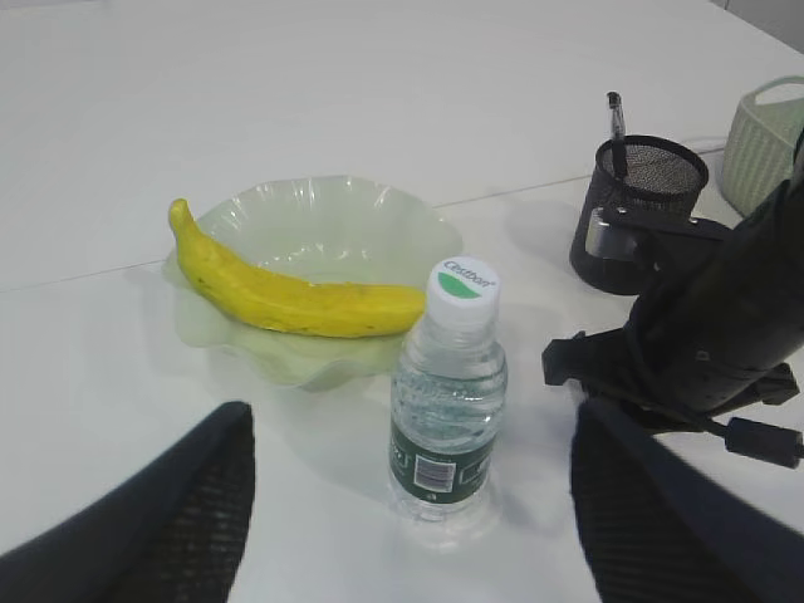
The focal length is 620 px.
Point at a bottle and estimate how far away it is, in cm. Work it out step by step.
Position in the image: (450, 377)
Opposite edges: (394, 378), (503, 400)
Span in the image = sqrt((503 - 394)^2 + (400 - 378)^2) = 111 px
Physical span: about 5.5 cm
Depth = focal length * physical span / span in the image = 620 * 5.5 / 111 = 30.7 cm
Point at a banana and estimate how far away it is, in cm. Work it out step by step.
Position in the image: (264, 298)
Opposite edges: (178, 247), (399, 332)
Span in the image = sqrt((399 - 178)^2 + (332 - 247)^2) = 237 px
Physical span: about 16.8 cm
Depth = focal length * physical span / span in the image = 620 * 16.8 / 237 = 43.9 cm
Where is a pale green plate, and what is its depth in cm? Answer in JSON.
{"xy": [331, 229], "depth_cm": 53.4}
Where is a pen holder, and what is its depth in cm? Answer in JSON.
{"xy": [666, 179], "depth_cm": 51.1}
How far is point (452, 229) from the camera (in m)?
0.489
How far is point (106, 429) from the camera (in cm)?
41.0
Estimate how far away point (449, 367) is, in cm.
28.8
